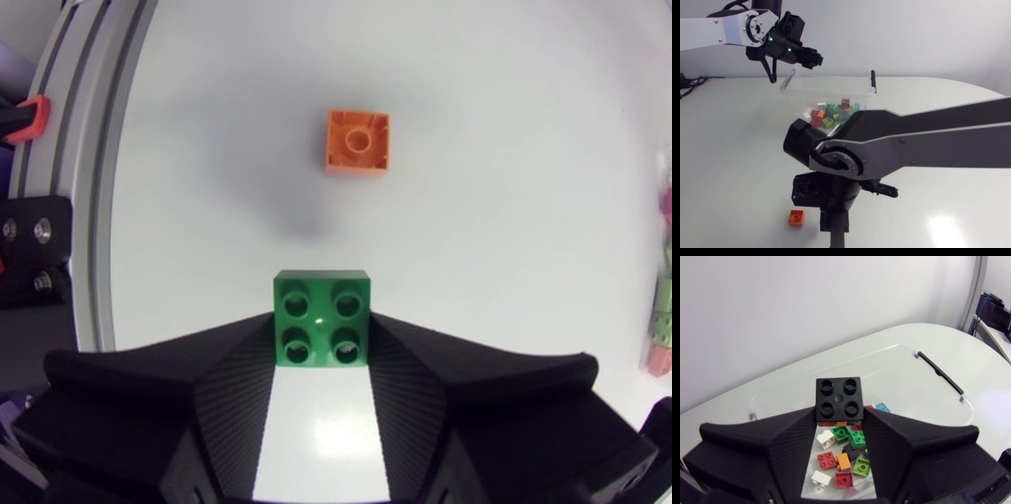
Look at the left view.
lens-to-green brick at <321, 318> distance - 9.7 centimeters
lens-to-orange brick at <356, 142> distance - 15.8 centimeters
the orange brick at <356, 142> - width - 3.2 centimeters
